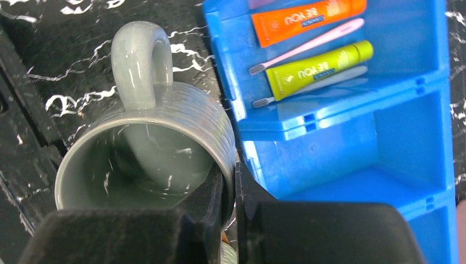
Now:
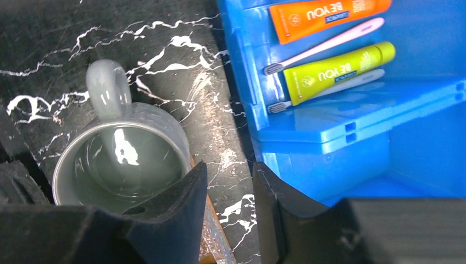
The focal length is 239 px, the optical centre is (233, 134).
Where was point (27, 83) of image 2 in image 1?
[59, 85]
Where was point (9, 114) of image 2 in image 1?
[46, 109]
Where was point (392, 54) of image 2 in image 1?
[370, 52]
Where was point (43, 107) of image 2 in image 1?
[71, 104]
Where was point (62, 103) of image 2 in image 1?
[85, 101]
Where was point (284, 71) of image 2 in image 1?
[266, 70]
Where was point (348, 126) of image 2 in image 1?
[306, 117]
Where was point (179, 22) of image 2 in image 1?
[175, 32]
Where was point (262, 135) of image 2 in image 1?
[240, 126]
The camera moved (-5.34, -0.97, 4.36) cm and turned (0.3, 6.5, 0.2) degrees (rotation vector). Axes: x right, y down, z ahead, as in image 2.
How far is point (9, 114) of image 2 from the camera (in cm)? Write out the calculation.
Same point in image 1: (46, 109)
Lens distortion: small
With the camera's turn undone = (46, 109) rotated by (-0.3, -6.5, -0.2) degrees = (-2, 108)
Disparity in x = -2 - 9 = -11 px
Pixels from centre = -2 - 233 = -235 px
Depth = (focal length × move right - pixels from centre × move ahead) / disparity = (239 × (-5.34) - (-235) × 4.36) / (-11) = (-1276.26 - (-1024.6)) / (-11) = -251.66 / (-11) = 22.9 cm
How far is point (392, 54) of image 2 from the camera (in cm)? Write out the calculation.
Same point in image 1: (370, 52)
Lens distortion: small
With the camera's turn undone = (370, 52) rotated by (-0.3, -6.5, -0.2) degrees = (336, 57)
Disparity in x = 336 - 392 = -56 px
Pixels from centre = 336 - 233 = 103 px
Depth = (focal length × move right - pixels from centre × move ahead) / disparity = (239 × (-5.34) - 103 × 4.36) / (-56) = (-1276.26 - 449.08) / (-56) = -1725.34 / (-56) = 30.8 cm
